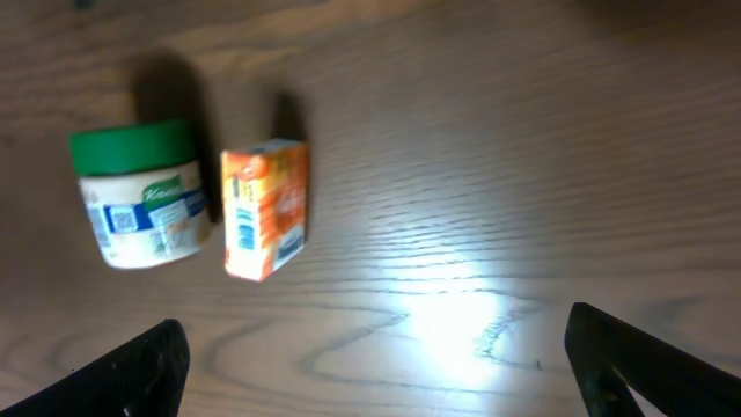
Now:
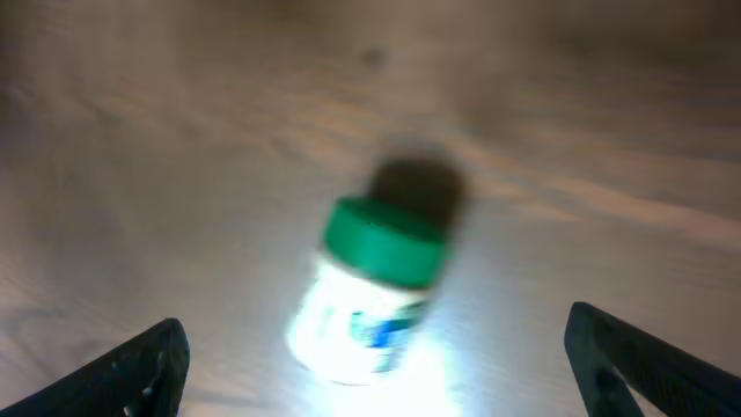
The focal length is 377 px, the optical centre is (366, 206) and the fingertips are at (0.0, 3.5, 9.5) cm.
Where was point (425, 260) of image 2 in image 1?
[153, 138]
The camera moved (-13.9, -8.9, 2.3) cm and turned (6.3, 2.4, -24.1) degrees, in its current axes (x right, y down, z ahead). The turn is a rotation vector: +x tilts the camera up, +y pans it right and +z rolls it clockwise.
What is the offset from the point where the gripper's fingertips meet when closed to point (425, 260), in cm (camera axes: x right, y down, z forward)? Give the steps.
Same point in image 1: (153, 138)
Lens distortion: small
Without the rotation = (153, 138) rotated by (-6.3, -2.4, 24.1) degrees = (176, 94)
Parallax in x = 176 − 425 = -249 px
Pixels from centre = 176 − 366 = -190 px
Depth = (focal length × move right − pixels from centre × move ahead) / parallax = (377 × (-13.9) − (-190) × 2.3) / (-249) = (-5240.3 − (-437)) / (-249) = -4803.3 / (-249) = 19.3 cm
Right of the camera = (x − centre x) × depth / focal length = (425 − 366) × 19.3 / 377 = 3.0 cm
Down from the camera = (y − centre y) × depth / focal length = (260 − 206) × 19.3 / 377 = 2.8 cm
From the fingertips = (right, down, depth) − fingertips = (3.0, 2.8, 19.3) − (0.0, 3.5, 9.5) = (3.0, -0.7, 9.8) cm
Between the fingers? no
